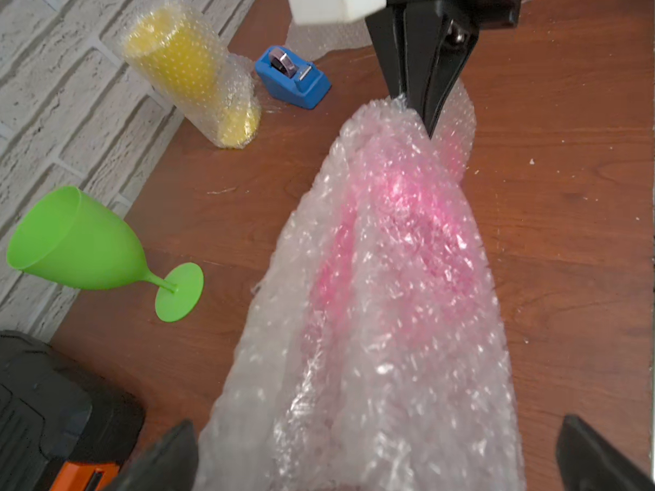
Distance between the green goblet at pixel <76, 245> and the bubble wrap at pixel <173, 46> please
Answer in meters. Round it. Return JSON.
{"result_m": 0.25}
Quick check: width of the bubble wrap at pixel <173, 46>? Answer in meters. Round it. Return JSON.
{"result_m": 0.10}
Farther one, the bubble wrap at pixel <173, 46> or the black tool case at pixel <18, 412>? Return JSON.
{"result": "bubble wrap"}
